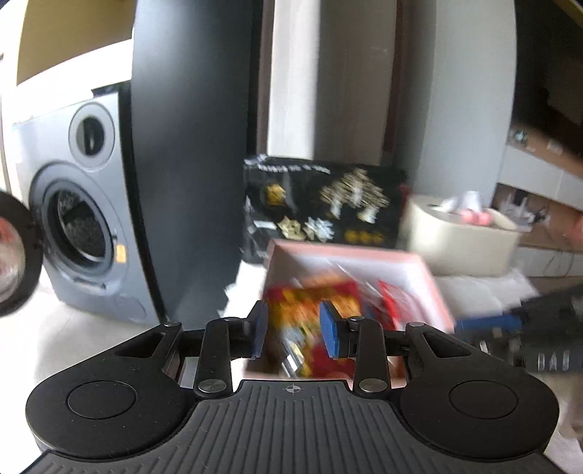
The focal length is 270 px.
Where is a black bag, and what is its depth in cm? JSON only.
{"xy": [296, 199], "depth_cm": 38.2}
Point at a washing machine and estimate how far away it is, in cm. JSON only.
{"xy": [71, 177], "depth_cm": 60.4}
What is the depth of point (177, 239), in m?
0.730
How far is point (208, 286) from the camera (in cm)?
81.3
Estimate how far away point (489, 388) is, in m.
0.048
